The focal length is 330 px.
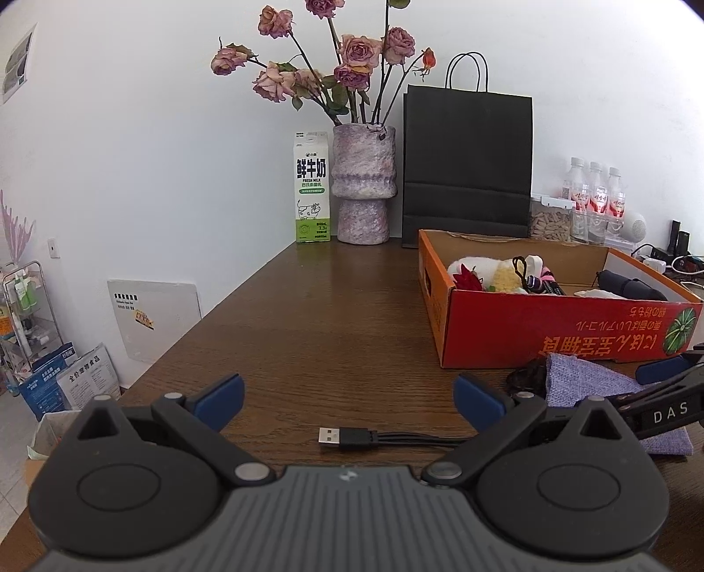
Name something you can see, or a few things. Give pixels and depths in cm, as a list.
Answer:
- black paper bag [468, 162]: 56.7 cm
- purple cloth bag [590, 387]: 19.7 cm
- milk carton [311, 187]: 64.6 cm
- brown wooden table [307, 317]: 36.2 cm
- lumpy purple vase [362, 185]: 60.5 cm
- red cardboard box [549, 330]: 23.6 cm

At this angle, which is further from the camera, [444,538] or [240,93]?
[240,93]

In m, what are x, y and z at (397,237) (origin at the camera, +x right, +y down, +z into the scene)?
(0.105, -0.125, 0.713)

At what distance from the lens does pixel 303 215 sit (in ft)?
2.187

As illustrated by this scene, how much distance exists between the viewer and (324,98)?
567 mm

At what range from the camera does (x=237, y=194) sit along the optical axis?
0.777m

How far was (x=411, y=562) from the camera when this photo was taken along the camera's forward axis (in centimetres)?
3.6

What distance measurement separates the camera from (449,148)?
1.856ft

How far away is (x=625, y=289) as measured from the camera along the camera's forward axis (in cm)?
29.9

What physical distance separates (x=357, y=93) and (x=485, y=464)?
664 mm

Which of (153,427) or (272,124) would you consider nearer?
(153,427)

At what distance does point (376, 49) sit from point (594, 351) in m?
0.542

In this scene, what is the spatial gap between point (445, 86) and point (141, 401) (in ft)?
2.444

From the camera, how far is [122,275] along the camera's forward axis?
0.934 metres

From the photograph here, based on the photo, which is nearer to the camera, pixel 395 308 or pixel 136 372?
pixel 395 308

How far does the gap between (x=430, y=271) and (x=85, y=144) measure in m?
1.204

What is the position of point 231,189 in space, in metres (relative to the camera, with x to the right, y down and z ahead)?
(-0.301, -0.267, 0.773)

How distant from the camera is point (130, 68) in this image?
664 millimetres
